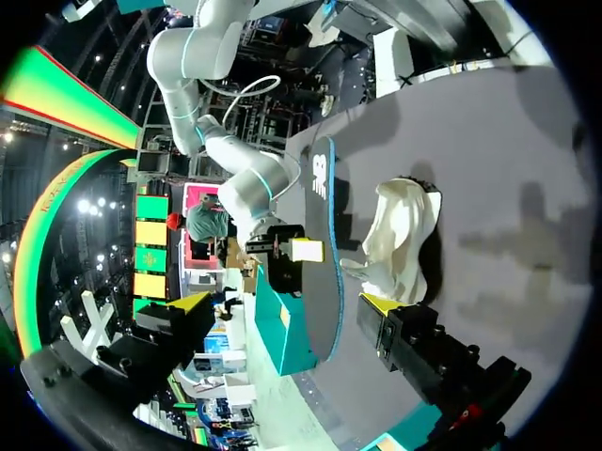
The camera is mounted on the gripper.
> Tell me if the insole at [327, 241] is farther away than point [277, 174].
no
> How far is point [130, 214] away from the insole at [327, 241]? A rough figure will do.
Straight line: 7.5 metres.
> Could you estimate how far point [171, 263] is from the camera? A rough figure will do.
Its depth is about 6.0 metres.
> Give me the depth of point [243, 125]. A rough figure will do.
Roughly 2.2 metres from the viewpoint.
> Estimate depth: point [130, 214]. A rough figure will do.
The depth is 5.2 metres.
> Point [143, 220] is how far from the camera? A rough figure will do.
It's roughly 5.5 metres from the lens.
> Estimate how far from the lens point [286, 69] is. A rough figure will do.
It's about 2.2 metres away.
